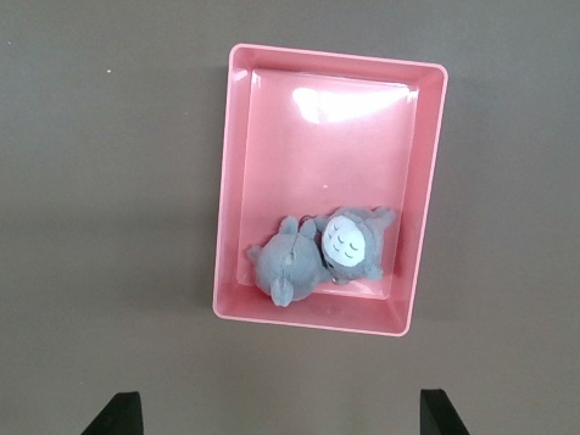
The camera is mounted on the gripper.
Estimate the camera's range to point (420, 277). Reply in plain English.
Point (420, 277) has a depth from the camera of 0.655 m.
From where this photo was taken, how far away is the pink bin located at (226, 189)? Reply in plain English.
The pink bin located at (226, 189) has a depth from the camera of 0.566 m.
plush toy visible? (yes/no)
Yes.
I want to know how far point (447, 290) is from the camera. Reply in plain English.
Point (447, 290) sits 0.656 m from the camera.
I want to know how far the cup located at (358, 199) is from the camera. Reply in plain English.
I can't see the cup here.
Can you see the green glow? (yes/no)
No.
